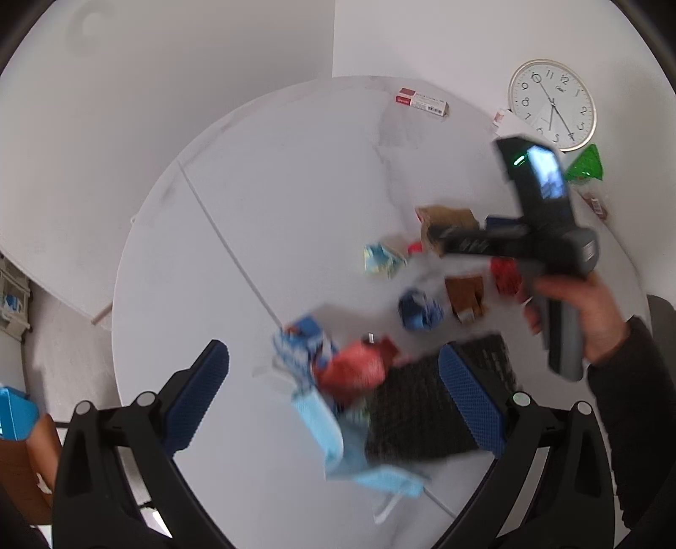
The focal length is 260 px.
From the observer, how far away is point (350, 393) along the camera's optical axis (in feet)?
0.681

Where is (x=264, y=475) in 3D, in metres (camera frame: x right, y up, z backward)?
(-0.069, -0.200, -0.197)

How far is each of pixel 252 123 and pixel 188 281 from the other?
0.383 m

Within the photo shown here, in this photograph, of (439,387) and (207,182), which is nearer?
(439,387)

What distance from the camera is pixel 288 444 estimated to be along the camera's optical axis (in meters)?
0.216

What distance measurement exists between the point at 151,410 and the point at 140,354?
0.266 meters

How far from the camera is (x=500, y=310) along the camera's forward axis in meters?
0.294

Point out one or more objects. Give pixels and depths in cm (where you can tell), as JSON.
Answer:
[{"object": "red-and-white carton", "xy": [421, 101], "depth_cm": 53.6}, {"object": "red packet", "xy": [353, 372], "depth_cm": 21.2}, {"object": "round white desk", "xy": [262, 203], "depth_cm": 36.1}, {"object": "light blue face mask", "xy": [338, 448], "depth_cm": 16.4}, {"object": "wall clock", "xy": [552, 111]}, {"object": "pale teal-and-yellow scrap", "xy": [382, 260], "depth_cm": 29.3}]

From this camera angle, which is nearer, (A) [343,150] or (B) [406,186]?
(B) [406,186]

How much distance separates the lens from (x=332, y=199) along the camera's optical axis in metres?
0.369

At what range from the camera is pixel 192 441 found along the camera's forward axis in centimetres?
20.6

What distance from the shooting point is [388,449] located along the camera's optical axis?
6.19 inches

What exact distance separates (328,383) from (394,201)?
0.914 ft

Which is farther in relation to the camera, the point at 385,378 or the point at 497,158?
the point at 497,158

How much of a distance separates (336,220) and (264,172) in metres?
0.156

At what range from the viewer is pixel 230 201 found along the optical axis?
362 mm

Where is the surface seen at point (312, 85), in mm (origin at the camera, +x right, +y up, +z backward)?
(-59, 536, -595)

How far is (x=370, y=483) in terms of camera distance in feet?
0.532
